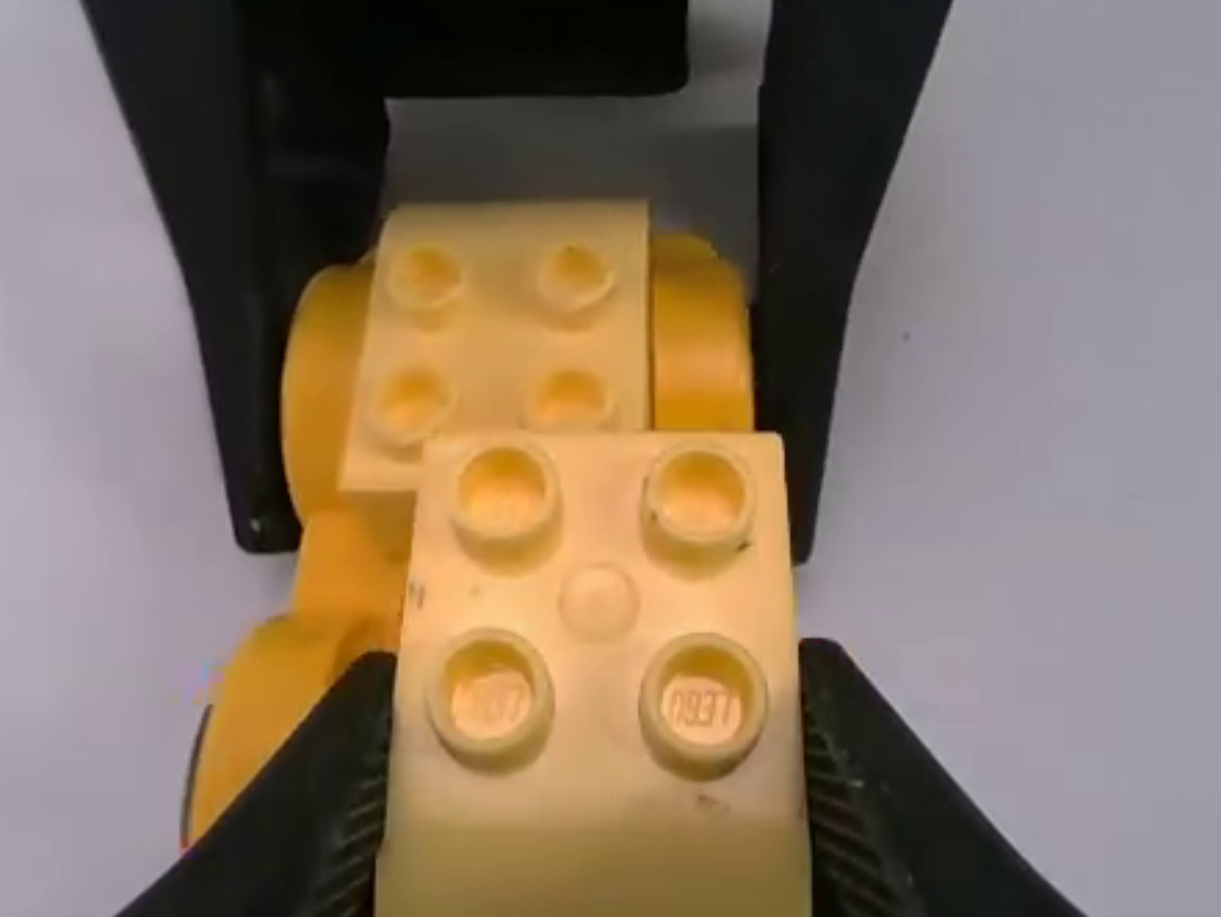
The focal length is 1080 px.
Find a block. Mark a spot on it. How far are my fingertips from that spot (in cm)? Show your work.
Where the fingertips would meet: pixel (606, 708), depth ≈ 9.5 cm
Block: pixel (598, 755), depth ≈ 8.0 cm
Ahead = object depth - fingertip depth = 8.0 - 9.5 = -1.5 cm
Right of the fingertips ≈ -0.1 cm
Down from the fingertips ≈ -0.2 cm
Total distance = √(ahead² + right² + down²) = √((-1.5)² + (-0.1)² + (-0.2)²) = 1.5 cm
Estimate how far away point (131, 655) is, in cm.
14.1
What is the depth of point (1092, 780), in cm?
12.6
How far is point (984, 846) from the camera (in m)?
0.061
